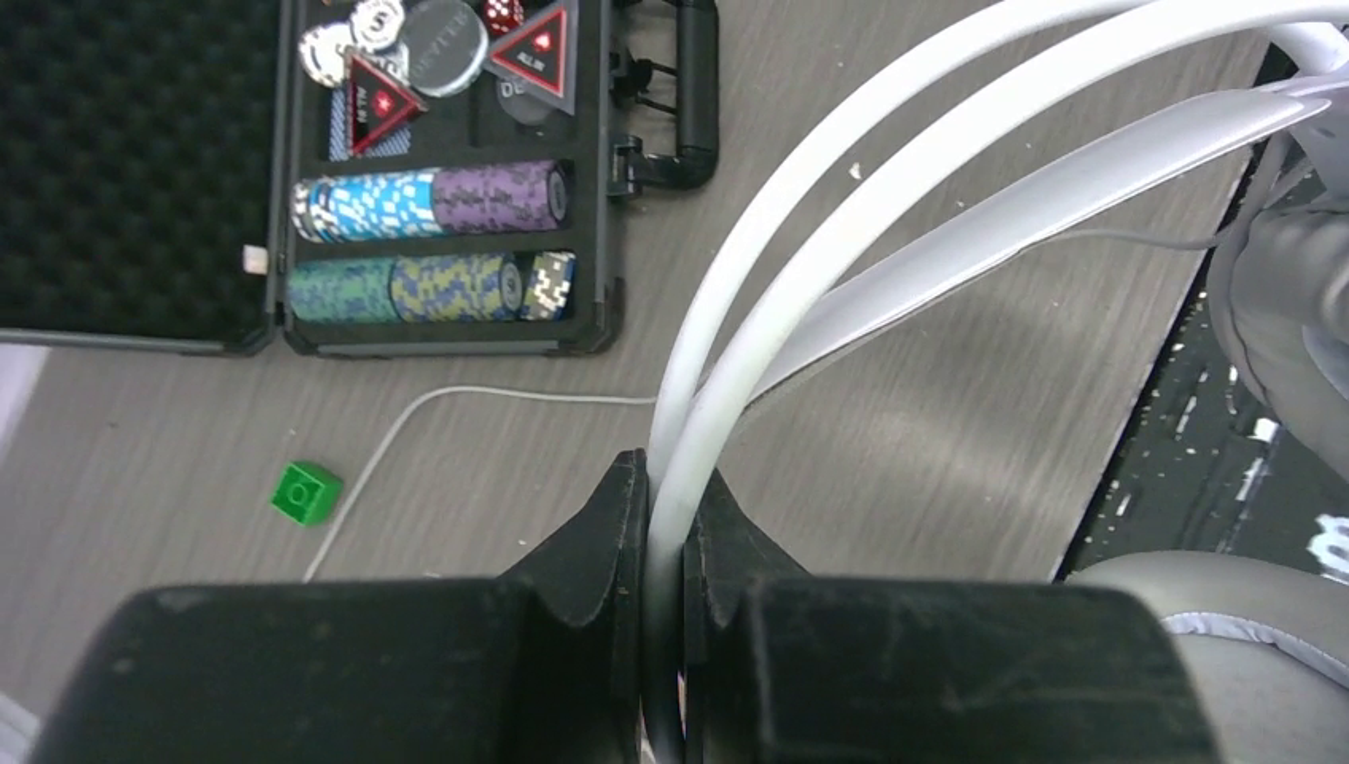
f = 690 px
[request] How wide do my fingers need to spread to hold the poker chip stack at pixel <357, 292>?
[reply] approximately 3.5cm
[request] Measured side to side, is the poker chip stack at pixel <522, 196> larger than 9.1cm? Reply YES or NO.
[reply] NO
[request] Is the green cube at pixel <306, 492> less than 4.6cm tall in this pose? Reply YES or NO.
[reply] YES
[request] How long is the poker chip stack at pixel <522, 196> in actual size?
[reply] approximately 16.8cm
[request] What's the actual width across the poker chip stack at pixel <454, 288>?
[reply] approximately 3.7cm
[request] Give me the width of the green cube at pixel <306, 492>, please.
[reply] approximately 3.8cm
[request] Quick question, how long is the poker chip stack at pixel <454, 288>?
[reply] approximately 7.5cm
